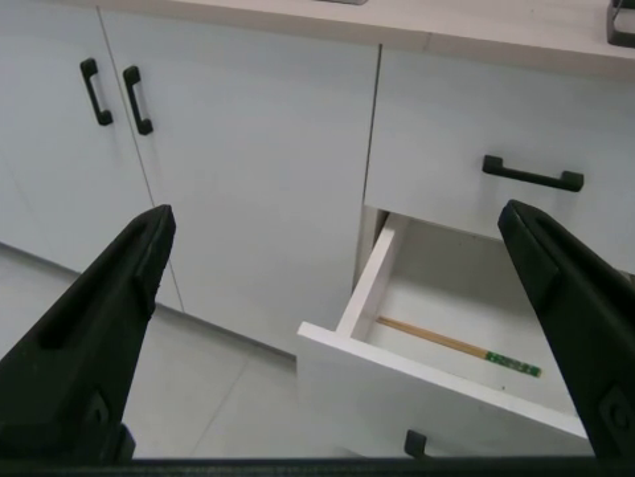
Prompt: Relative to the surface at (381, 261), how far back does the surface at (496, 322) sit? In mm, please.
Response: 97 millimeters

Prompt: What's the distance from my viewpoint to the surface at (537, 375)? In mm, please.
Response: 618 millimeters

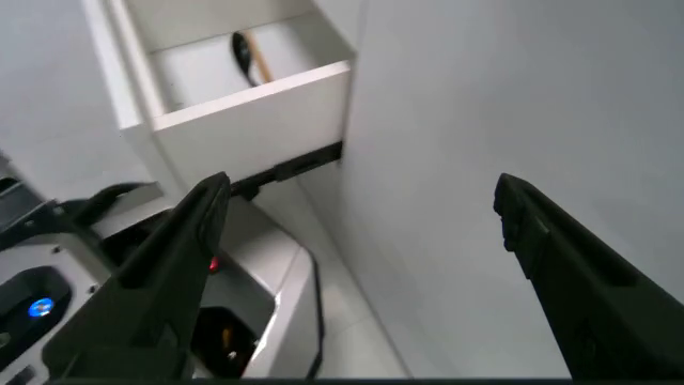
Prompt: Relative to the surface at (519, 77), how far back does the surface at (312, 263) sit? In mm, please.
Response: 365 millimeters

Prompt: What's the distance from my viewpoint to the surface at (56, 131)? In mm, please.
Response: 979 millimeters

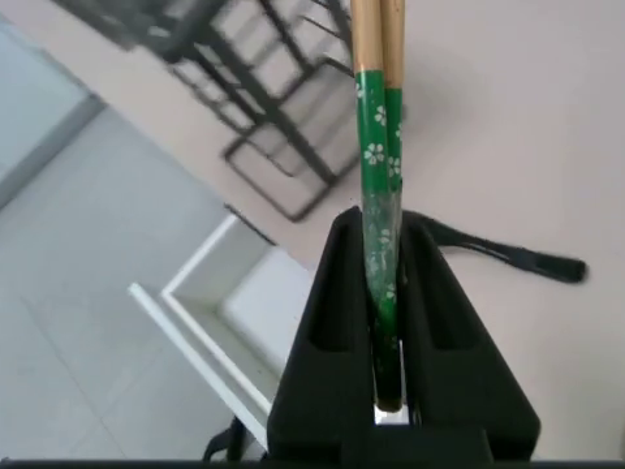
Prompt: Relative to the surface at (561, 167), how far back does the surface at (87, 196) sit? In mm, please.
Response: 1256 millimeters

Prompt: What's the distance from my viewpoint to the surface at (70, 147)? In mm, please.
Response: 1702 millimeters

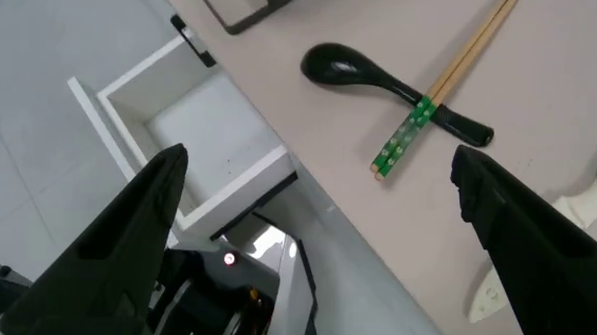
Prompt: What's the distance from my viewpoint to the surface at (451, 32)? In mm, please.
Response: 330 millimeters

